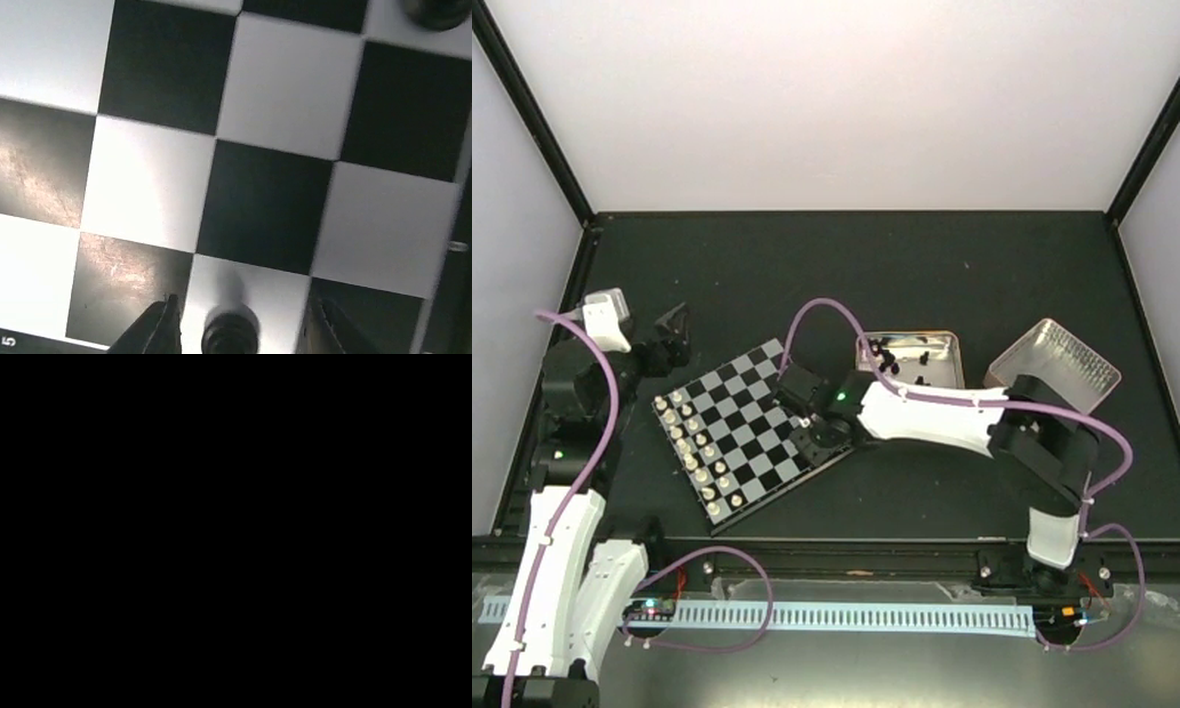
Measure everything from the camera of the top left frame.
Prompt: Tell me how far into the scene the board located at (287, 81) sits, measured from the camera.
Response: 11.3 cm.

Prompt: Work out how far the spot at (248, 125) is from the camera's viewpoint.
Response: Estimated at 11.5 cm.

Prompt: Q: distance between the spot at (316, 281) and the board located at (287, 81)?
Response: Approximately 5.3 cm.

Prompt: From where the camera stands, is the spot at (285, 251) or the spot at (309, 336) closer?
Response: I'd say the spot at (309, 336).

